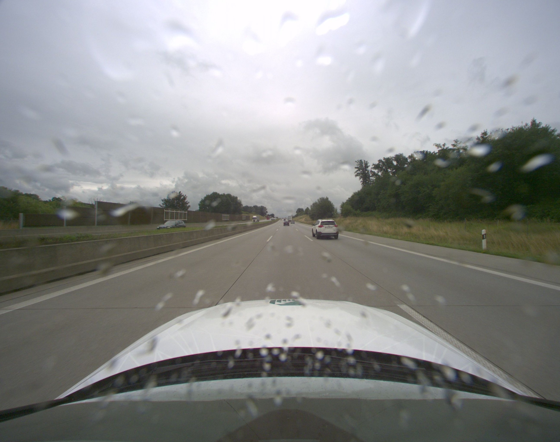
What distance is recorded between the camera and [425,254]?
930 centimetres

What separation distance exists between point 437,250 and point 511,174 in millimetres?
26906

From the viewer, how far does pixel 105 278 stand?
225 inches

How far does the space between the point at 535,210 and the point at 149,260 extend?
3620 cm

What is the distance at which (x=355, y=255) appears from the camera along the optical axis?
9250 mm

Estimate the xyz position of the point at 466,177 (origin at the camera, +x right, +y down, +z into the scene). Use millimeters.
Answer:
(26361, -6014, 30319)

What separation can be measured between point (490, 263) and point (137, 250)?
13531 mm

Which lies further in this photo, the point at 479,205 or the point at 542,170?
the point at 479,205

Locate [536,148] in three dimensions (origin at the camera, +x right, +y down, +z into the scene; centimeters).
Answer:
(2791, -781, 2318)

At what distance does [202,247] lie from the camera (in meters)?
12.8

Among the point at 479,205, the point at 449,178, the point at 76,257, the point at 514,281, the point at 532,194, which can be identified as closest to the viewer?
the point at 514,281

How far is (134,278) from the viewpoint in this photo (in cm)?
572

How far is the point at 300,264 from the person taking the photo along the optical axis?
732cm

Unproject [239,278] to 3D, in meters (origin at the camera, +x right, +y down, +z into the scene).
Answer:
(-1.20, 1.57, 5.68)

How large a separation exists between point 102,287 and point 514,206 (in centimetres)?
3986

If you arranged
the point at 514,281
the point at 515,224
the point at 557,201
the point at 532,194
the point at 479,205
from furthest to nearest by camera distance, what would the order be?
the point at 479,205 > the point at 532,194 > the point at 557,201 > the point at 515,224 > the point at 514,281

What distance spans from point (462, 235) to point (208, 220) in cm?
6788

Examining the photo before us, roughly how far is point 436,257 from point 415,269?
2.87 meters

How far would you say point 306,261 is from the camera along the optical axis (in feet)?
26.2

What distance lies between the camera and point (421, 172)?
50.9 metres

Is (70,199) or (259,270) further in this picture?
(70,199)

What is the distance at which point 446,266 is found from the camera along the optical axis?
6.87m

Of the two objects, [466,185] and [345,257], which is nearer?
[345,257]
